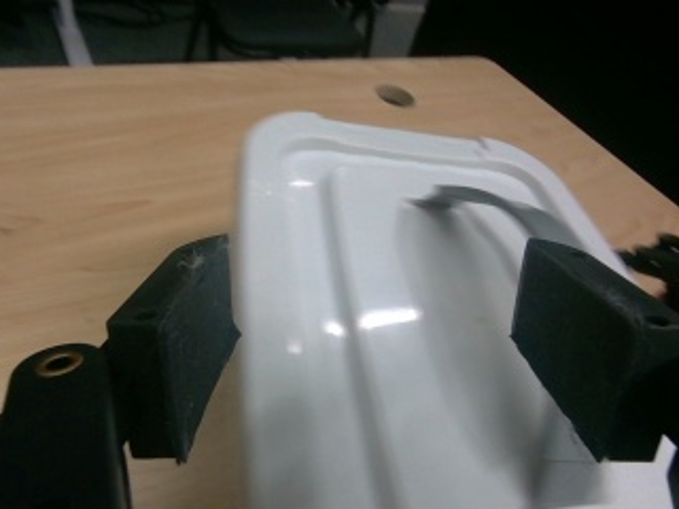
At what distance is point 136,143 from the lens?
15.06 inches

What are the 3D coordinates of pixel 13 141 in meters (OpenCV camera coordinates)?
(-0.251, -0.088, 0.349)

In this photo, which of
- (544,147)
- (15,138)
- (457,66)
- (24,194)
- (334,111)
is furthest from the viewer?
(457,66)

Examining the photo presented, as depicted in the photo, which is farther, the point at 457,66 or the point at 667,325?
the point at 457,66

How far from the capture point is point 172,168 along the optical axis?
0.373m

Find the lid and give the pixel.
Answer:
[382, 276]

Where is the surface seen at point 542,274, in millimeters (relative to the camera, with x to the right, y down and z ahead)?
(42, 4, 96)

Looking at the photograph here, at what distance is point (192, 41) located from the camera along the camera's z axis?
109.9 centimetres

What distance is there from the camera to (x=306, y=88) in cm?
51.4

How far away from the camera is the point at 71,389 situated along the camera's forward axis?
0.060 meters

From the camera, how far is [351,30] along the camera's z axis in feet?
3.712

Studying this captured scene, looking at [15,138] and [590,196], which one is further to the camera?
[590,196]

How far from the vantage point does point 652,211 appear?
522 mm

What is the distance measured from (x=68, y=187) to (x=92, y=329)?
0.127m

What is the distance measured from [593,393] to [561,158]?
1.768 feet

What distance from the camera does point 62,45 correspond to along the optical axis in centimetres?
153.9

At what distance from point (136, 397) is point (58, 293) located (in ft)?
0.808

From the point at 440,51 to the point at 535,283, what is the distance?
1560mm
